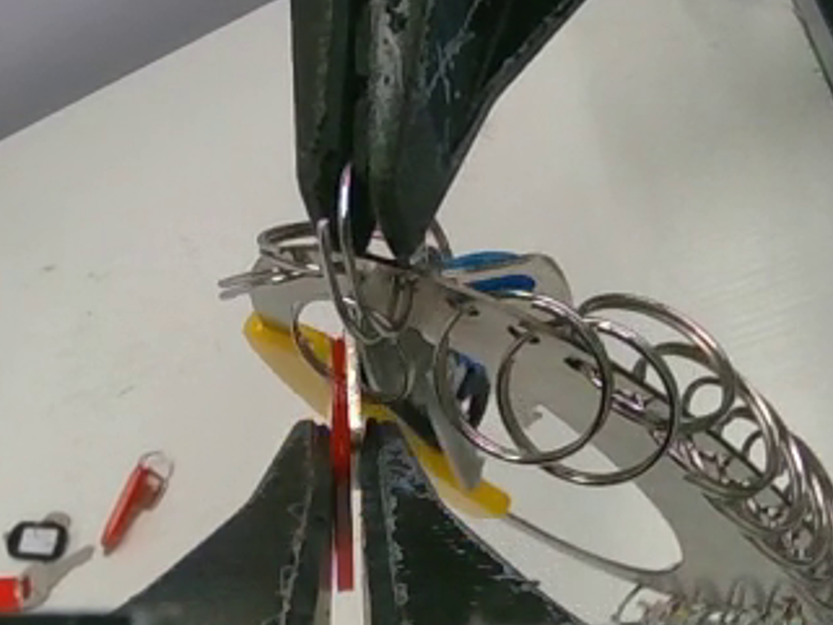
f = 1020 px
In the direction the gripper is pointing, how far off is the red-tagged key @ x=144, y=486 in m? 0.206 metres forward.
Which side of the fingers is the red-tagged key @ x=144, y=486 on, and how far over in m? Estimate: 0.120 metres to the left.
